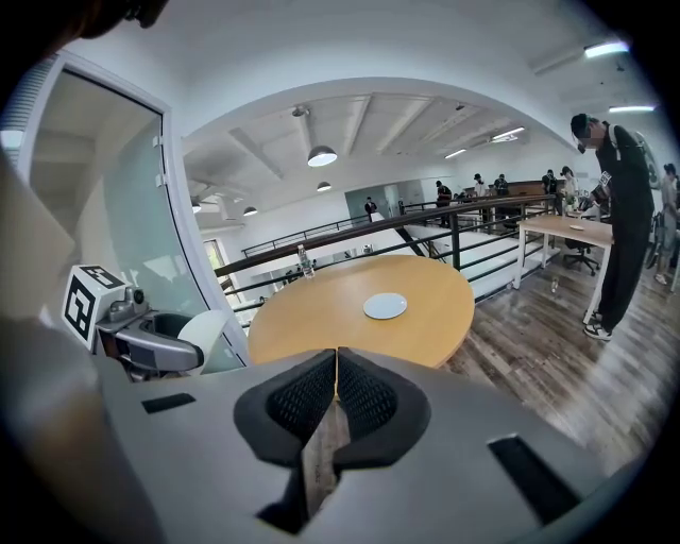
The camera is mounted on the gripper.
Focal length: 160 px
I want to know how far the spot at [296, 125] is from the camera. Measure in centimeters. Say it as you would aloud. Three hundred twenty-nine centimetres.
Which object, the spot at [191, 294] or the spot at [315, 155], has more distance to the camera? The spot at [315, 155].
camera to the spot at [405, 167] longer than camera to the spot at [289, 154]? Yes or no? Yes.
